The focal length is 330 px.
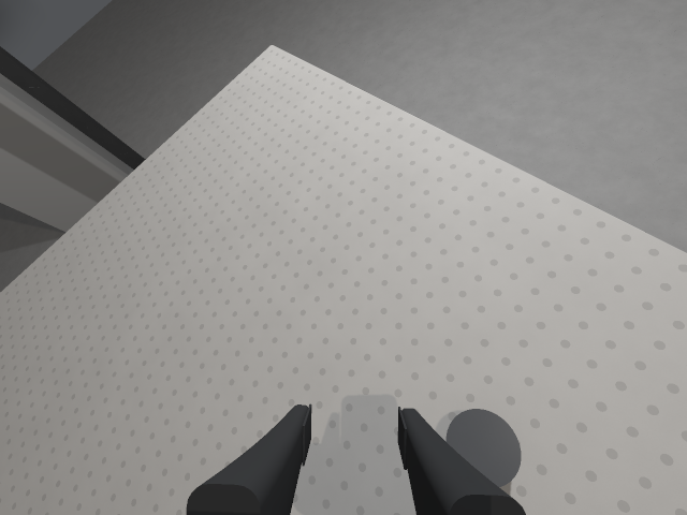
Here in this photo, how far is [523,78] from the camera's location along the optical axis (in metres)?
1.127

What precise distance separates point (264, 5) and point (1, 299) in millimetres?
2207

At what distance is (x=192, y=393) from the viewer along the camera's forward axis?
31.9 centimetres

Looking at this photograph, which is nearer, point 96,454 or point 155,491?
point 155,491

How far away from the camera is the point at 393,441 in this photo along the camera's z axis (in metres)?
0.243

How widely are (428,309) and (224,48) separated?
2262 millimetres

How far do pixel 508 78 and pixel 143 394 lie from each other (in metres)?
1.359

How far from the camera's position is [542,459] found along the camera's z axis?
210 mm

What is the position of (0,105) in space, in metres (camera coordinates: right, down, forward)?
(-1.320, -0.585, 1.269)

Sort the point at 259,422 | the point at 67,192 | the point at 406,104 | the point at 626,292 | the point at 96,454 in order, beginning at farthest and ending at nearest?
the point at 67,192
the point at 406,104
the point at 96,454
the point at 259,422
the point at 626,292

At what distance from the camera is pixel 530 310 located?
24.8 centimetres

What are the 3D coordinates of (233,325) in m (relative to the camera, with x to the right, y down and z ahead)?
(-0.112, 0.069, 0.335)

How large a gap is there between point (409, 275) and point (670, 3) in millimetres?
1491

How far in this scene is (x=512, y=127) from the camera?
3.487 feet

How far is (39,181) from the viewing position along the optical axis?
148.3cm

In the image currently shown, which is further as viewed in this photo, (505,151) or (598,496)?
(505,151)

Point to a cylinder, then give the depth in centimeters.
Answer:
(486, 444), 18.9 centimeters

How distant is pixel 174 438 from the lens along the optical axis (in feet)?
1.004
